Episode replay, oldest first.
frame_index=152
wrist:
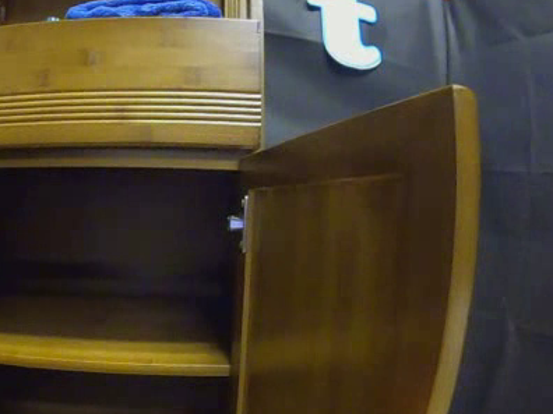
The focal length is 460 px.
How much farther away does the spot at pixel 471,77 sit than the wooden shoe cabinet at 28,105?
about 73.5cm

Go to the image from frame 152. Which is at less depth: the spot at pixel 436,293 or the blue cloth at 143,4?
the spot at pixel 436,293

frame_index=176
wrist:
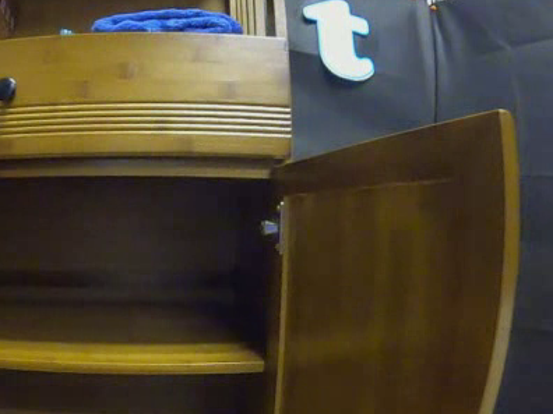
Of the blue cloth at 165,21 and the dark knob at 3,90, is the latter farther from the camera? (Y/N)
N

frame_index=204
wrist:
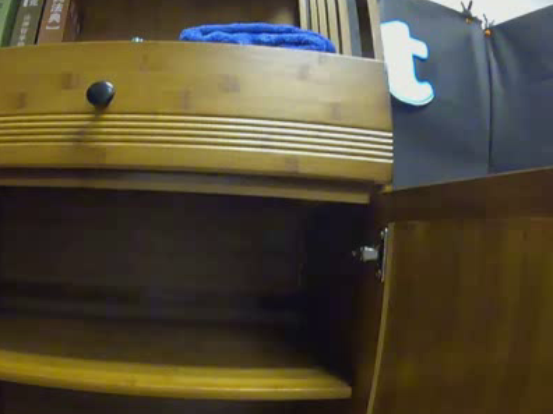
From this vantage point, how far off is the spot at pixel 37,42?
about 59.2cm

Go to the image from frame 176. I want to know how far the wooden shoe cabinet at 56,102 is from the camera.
about 38.5cm

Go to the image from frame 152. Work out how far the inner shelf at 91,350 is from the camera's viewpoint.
about 42.3cm

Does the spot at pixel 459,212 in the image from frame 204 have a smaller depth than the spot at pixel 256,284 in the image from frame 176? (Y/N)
Y

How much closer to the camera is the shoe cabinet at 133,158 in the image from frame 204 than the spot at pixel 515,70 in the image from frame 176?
60.5cm

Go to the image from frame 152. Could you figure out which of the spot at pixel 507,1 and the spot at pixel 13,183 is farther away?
the spot at pixel 507,1

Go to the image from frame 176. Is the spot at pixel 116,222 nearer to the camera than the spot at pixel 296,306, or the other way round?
the spot at pixel 296,306

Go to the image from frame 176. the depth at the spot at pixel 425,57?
about 122.7cm

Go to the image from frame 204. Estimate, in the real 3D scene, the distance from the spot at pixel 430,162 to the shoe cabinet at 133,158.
about 90.5cm

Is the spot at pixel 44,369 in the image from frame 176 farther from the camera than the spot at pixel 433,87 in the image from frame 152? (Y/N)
N

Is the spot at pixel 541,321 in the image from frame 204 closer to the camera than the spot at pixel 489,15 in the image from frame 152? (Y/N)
Y

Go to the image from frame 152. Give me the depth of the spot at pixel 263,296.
about 34.2cm

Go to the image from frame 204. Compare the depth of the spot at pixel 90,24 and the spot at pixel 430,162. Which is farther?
the spot at pixel 430,162

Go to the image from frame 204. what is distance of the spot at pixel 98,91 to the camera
about 36.7cm

